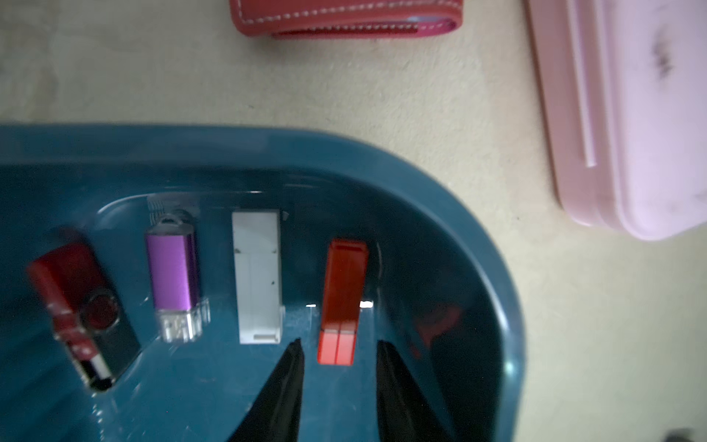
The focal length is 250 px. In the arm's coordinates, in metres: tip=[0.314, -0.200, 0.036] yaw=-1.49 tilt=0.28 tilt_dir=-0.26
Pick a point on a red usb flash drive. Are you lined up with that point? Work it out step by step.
Red usb flash drive: at (344, 283)
Spot straight below the gripper: (342, 335)
Offset right in the image ~ 0.001 m
Offset up in the image ~ 0.023 m
Image right, in the arm's axes = (cos(yaw), sin(yaw)) = (cos(-1.49), sin(-1.49)) = (0.081, -0.997)
Image up, in the arm's axes = (-sin(yaw), cos(yaw)) = (0.997, 0.081)
Move = offset right * image right + offset up * image up = 0.001 * (0.081, -0.997) + 0.023 * (0.997, 0.081) = (0.023, 0.001) m
Goal = tip + move = (0.314, -0.200) + (0.023, 0.001) = (0.337, -0.199) m
Length of the move = sqrt(0.023**2 + 0.001**2) = 0.023 m
Lined up (within 0.02 m)? 0.023 >= 0.02, so no
